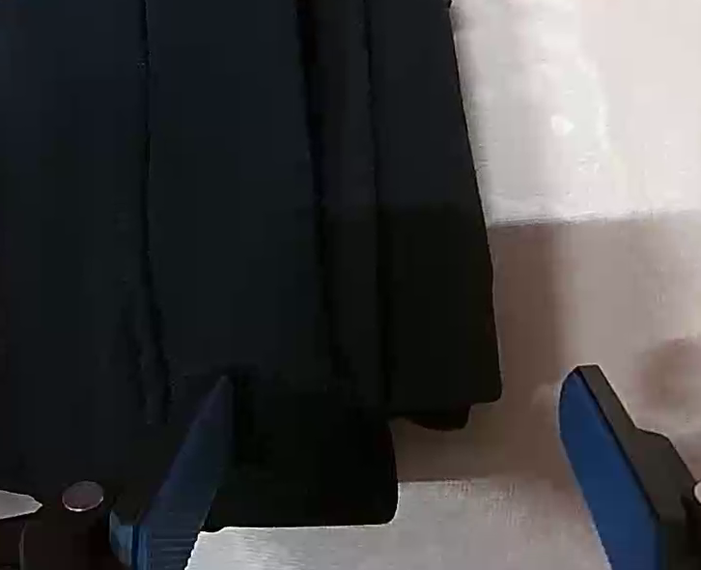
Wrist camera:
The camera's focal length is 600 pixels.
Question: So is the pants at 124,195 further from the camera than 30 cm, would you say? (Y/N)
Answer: N

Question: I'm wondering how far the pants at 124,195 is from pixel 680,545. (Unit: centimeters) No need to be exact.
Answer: ~13 cm

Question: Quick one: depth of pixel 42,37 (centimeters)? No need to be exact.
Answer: ~15 cm

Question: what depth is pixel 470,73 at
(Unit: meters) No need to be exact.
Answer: ~0.17 m

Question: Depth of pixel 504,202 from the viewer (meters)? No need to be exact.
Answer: ~0.17 m

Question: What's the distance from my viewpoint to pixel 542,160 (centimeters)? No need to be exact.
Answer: ~17 cm

